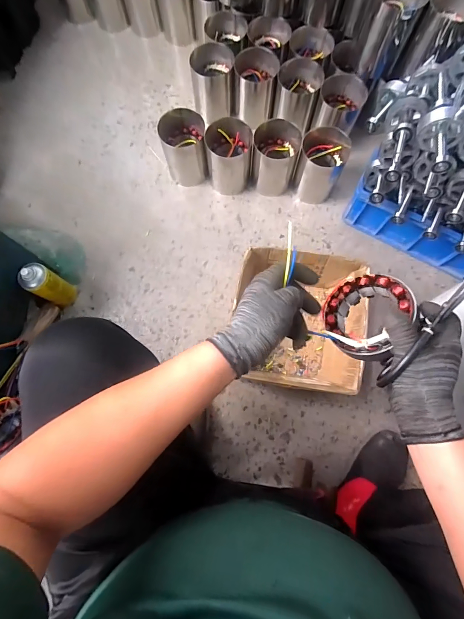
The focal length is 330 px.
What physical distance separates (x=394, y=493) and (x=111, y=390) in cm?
57.9

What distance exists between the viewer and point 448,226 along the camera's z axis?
762 mm

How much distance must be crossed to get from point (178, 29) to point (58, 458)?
127.9cm

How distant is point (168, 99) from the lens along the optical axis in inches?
40.67

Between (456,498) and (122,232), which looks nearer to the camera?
(456,498)

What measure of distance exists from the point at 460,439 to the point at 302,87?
0.984 meters

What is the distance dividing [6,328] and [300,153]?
31.73 inches

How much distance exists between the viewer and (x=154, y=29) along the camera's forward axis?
1091 millimetres

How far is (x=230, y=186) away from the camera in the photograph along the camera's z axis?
93.0 centimetres

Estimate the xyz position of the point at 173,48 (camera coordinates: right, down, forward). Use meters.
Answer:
(-0.195, -0.867, 1.089)

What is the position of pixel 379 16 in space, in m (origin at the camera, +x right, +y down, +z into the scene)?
(0.338, -0.671, 0.753)

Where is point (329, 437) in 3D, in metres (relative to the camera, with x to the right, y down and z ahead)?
(0.233, 0.308, 0.788)

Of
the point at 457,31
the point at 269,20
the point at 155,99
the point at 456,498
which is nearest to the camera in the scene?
the point at 456,498

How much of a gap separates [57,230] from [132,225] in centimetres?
21.4

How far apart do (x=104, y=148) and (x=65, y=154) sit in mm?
115

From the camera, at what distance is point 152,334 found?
0.849 meters

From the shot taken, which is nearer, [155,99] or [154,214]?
[154,214]

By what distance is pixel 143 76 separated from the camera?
1.057m

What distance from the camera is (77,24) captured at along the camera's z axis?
109.1 centimetres

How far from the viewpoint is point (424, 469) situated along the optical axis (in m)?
0.361

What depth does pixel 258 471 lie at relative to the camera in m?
0.771

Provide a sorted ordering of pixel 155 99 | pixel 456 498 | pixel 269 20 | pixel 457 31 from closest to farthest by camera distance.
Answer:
1. pixel 456 498
2. pixel 457 31
3. pixel 269 20
4. pixel 155 99
